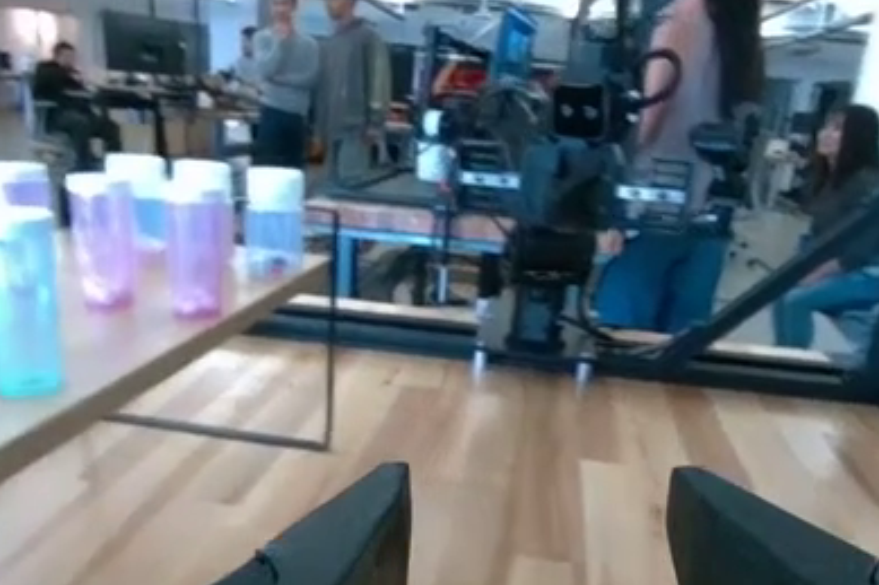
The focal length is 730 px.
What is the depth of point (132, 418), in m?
0.567
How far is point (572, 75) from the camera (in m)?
0.581
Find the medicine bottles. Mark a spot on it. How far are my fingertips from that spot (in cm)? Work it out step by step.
Where the fingertips would meet: pixel (554, 501), depth ≈ 11.0 cm
Medicine bottles: pixel (16, 301), depth ≈ 24.2 cm
Forward = object depth − fingertip depth = 24.2 − 11.0 = 13.2 cm
Right of the fingertips ≈ -16.7 cm
Down from the fingertips ≈ -4.3 cm
Total distance = √(forward² + right² + down²) = √(13.2² + (-16.7)² + (-4.3)²) = 21.7 cm
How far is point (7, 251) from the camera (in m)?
0.235
